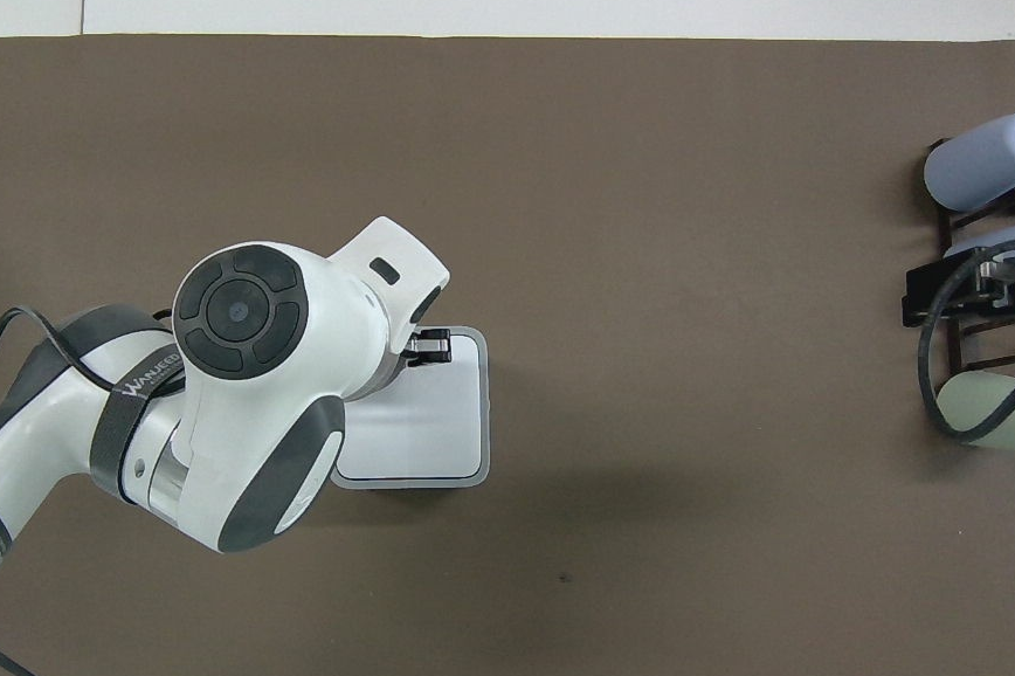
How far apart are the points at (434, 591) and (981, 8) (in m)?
0.895
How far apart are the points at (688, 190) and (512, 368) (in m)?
0.278
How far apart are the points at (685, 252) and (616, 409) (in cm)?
19.1
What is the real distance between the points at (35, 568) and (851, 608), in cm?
84.9
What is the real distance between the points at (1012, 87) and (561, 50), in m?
0.500
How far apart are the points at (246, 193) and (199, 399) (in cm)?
52.6
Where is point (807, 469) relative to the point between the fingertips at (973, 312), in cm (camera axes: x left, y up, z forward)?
-3.8, -14.2, 30.7
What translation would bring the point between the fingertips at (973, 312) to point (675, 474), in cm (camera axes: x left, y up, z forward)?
10.2, -14.6, 30.5
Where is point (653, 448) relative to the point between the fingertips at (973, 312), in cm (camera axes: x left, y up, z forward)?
12.4, -12.0, 30.9
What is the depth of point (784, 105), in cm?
88.7
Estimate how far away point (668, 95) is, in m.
0.889
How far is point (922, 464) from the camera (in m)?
0.847
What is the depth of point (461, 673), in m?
0.821
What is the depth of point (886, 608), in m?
0.830
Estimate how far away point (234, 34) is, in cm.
90.0
